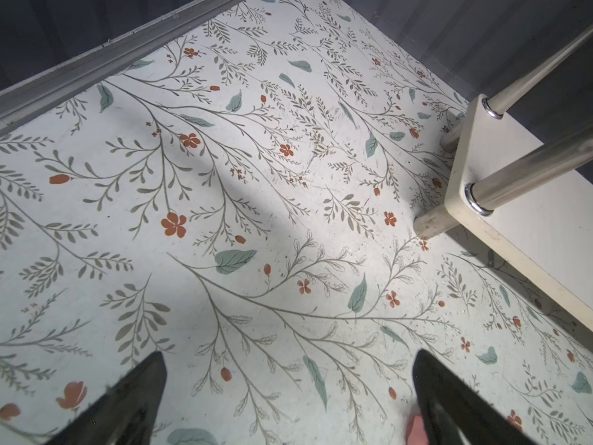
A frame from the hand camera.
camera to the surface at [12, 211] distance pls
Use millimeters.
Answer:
~151 millimeters
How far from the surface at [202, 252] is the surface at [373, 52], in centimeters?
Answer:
~39.1 centimeters
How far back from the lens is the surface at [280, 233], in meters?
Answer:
~0.213 meters
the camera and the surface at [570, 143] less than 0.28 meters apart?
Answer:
Yes
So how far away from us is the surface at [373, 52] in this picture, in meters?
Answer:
~0.395 meters
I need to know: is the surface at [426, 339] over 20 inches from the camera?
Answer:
No
